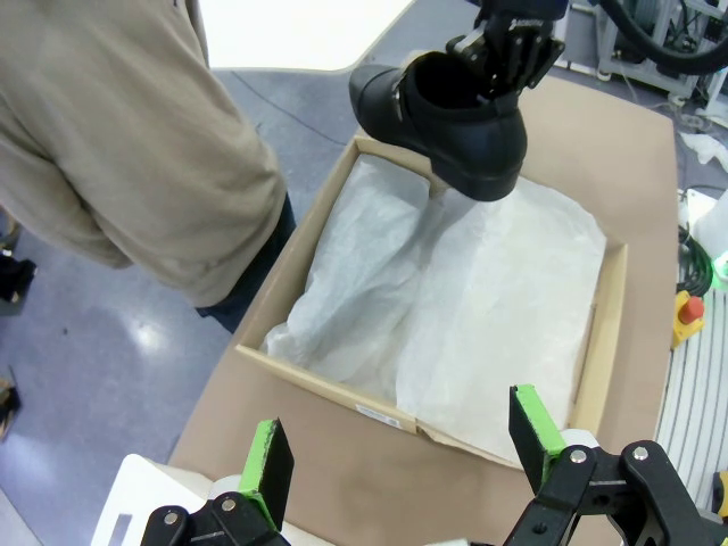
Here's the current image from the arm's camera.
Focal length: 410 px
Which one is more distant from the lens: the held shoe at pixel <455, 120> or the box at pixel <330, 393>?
the box
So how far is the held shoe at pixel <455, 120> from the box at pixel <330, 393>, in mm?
~292mm
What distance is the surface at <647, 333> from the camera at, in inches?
~19.1in
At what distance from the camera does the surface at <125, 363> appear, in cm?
~166.5cm
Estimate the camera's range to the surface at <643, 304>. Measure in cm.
~50.5cm
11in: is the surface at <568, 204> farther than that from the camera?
yes
